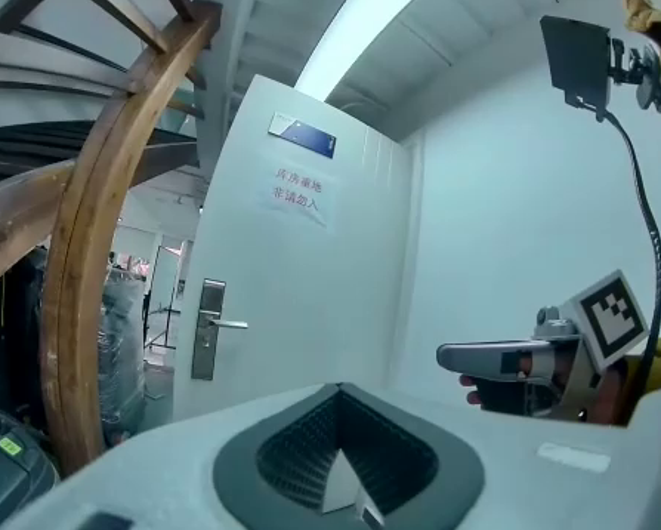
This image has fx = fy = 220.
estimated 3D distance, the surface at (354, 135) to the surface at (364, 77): 69.7 cm
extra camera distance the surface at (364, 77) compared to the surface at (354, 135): 26.8 cm
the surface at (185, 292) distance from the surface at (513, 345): 79.1 cm
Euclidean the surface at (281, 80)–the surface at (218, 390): 185.6 cm
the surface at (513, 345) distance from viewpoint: 15.2 cm
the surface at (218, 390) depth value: 65.1 cm
